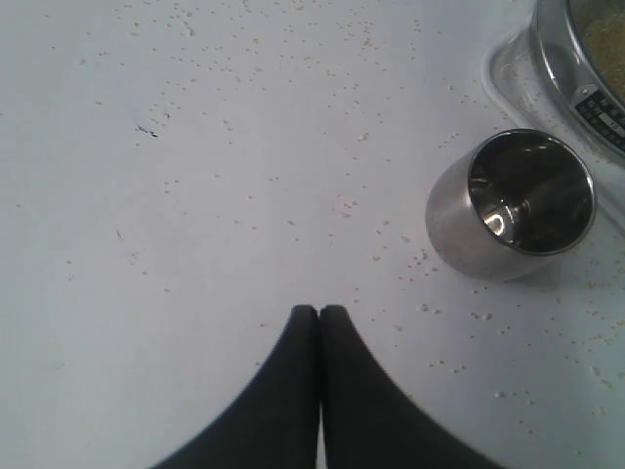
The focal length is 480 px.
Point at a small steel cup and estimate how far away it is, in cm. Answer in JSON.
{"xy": [513, 204], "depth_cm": 29.7}
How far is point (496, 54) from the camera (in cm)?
34.1
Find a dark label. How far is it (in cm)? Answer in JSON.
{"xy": [598, 111], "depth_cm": 30.0}
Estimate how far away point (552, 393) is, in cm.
28.4
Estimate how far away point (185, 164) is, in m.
0.307
